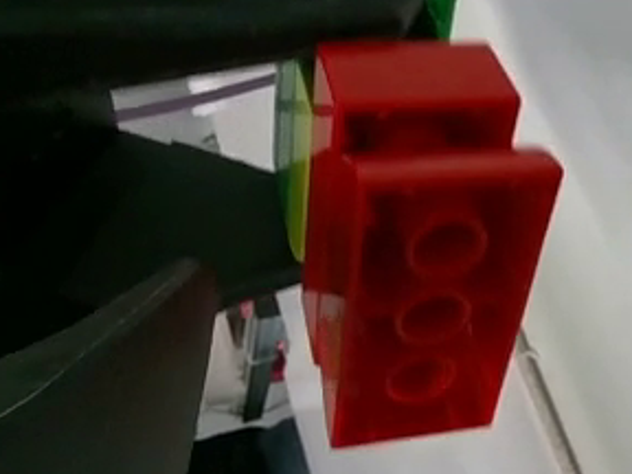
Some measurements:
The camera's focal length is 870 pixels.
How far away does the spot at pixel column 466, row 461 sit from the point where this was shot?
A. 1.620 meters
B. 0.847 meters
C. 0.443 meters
C. 0.443 meters
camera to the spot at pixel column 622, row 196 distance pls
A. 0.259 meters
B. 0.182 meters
A. 0.259 meters
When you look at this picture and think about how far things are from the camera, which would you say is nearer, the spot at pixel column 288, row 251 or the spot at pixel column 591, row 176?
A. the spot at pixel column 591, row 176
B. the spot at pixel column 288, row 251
B. the spot at pixel column 288, row 251
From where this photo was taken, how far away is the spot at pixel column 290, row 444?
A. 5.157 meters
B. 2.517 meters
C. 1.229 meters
C. 1.229 meters
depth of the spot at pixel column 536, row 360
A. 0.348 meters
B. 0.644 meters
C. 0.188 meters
A. 0.348 meters
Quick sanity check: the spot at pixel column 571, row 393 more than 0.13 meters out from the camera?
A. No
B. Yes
B. Yes
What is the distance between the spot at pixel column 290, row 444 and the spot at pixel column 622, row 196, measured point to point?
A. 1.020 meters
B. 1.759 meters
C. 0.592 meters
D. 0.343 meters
A. 1.020 meters
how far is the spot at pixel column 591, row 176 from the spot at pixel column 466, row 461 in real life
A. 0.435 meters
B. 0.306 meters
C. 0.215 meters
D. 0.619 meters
C. 0.215 meters
